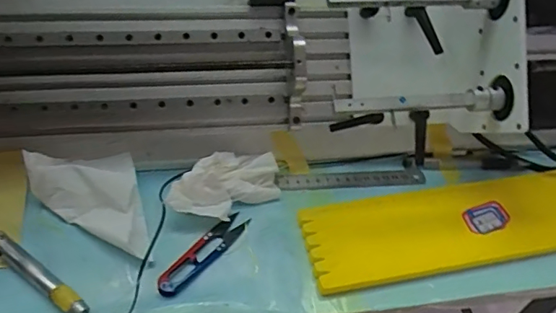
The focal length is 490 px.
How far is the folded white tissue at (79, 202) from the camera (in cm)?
42.5
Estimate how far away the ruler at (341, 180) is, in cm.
49.8
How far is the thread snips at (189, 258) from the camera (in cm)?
42.3
